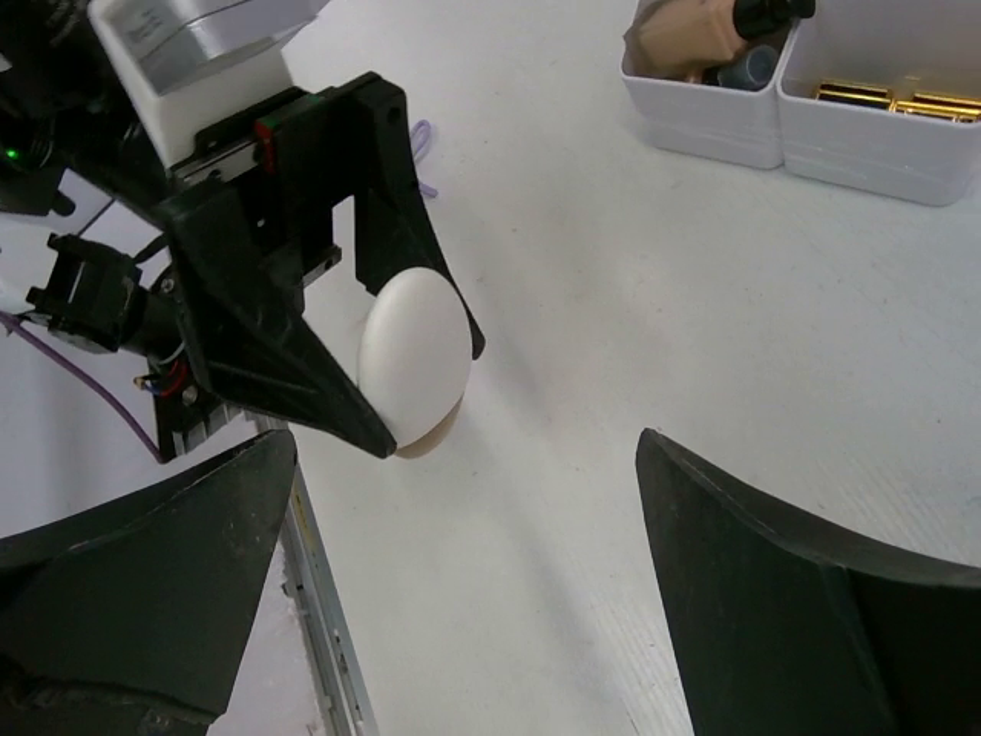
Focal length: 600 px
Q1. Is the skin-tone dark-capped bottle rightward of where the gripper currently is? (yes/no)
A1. Yes.

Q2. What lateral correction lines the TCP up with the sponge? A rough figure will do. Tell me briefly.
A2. Maybe 1 inch to the left.

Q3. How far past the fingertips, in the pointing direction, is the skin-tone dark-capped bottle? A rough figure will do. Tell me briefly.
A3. 10 inches ahead.

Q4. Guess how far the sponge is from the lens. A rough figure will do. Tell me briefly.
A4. Around 9 inches.

